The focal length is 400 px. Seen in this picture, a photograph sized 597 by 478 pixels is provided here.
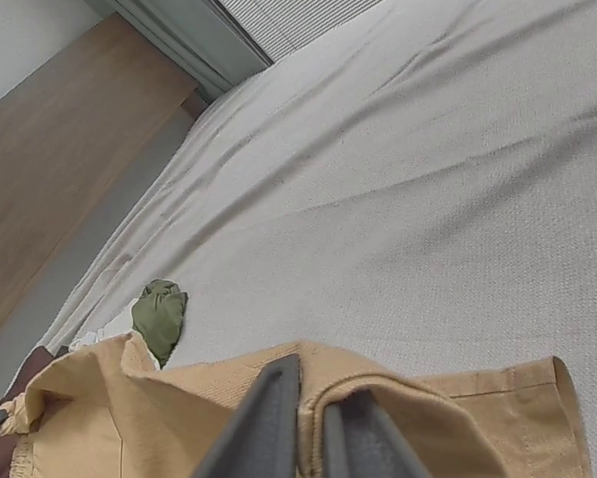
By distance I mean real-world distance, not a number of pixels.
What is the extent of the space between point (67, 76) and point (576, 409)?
129.4cm

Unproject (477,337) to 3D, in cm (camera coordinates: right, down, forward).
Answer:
(9.9, 5.8, 21.4)

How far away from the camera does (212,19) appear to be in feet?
3.526

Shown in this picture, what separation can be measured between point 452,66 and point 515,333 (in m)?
0.319

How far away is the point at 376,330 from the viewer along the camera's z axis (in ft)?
0.883

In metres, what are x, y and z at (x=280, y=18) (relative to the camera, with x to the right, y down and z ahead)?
(-0.059, -0.655, 1.073)

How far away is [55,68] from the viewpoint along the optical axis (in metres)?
0.989

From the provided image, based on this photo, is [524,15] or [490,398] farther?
[524,15]

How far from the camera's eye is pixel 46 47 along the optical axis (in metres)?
1.025

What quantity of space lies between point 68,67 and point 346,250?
3.642ft

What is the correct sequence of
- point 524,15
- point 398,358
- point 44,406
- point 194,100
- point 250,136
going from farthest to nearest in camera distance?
point 194,100 → point 250,136 → point 524,15 → point 44,406 → point 398,358

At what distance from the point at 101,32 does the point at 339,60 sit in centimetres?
87.4

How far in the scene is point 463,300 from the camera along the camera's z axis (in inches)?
9.22

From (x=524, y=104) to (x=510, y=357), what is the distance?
208mm

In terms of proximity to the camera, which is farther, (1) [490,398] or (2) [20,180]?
(2) [20,180]

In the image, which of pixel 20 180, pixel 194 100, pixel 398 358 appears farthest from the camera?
pixel 194 100

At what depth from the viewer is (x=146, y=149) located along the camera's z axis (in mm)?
1190

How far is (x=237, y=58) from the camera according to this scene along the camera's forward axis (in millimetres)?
1160

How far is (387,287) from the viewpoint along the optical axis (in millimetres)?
286

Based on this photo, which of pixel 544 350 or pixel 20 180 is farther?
pixel 20 180

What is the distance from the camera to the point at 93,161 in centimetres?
104.1

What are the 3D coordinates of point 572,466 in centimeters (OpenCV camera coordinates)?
(11.1, 10.0, 13.9)

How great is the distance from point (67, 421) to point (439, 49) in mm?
545
